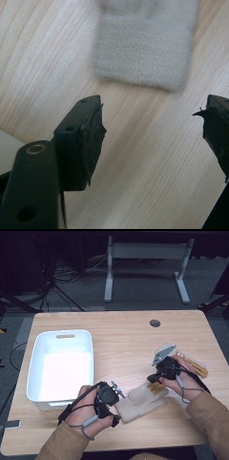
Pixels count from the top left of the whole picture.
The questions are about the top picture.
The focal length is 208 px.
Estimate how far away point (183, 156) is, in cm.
17.6
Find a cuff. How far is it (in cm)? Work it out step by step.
Pixel: (144, 52)
Opposite edges: (98, 44), (189, 58)
Size in the image = √((189 - 98)² + (58 - 44)²) = 92 px
True size ≈ 7.6 cm
Depth = focal length × true size / size in the image = 208 × 7.6 / 92 = 17.2 cm
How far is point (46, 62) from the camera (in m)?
0.17
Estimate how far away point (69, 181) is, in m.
0.08
